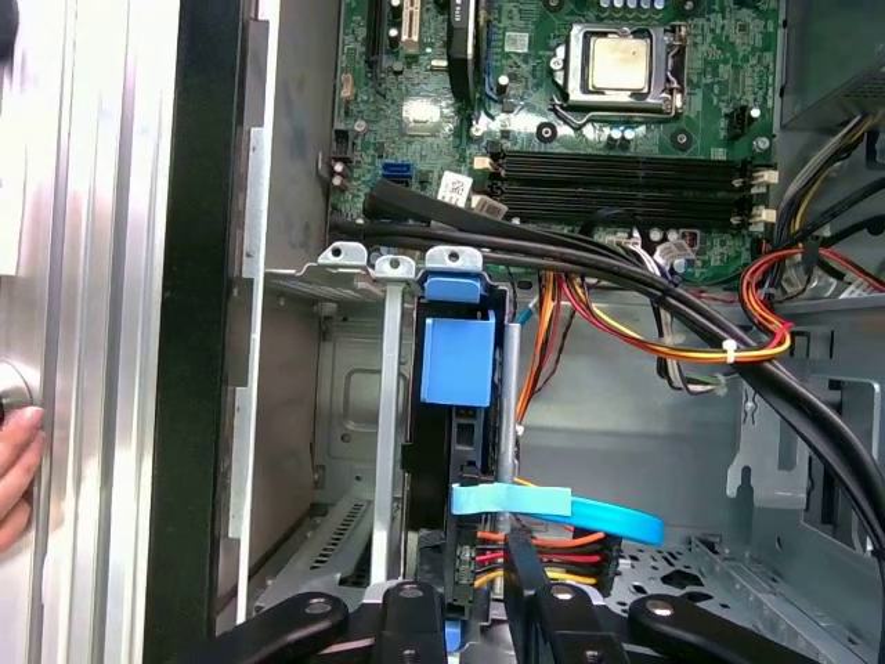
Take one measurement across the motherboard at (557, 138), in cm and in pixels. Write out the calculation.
True size ≈ 24.2 cm
Endpoints: (335, 134), (772, 142)
Size in the image = sqrt((772 - 335)^2 + (142 - 134)^2) = 437 px
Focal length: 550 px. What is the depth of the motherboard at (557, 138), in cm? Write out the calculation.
Distance = focal length * true size / size in the image = 550 * 24.2 / 437 = 30.5 cm
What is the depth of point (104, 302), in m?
0.334
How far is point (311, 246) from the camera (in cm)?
27.4
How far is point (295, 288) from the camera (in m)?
0.236
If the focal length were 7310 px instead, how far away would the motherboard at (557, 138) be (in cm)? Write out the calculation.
Distance = focal length * true size / size in the image = 7310 * 24.2 / 437 = 404.8 cm
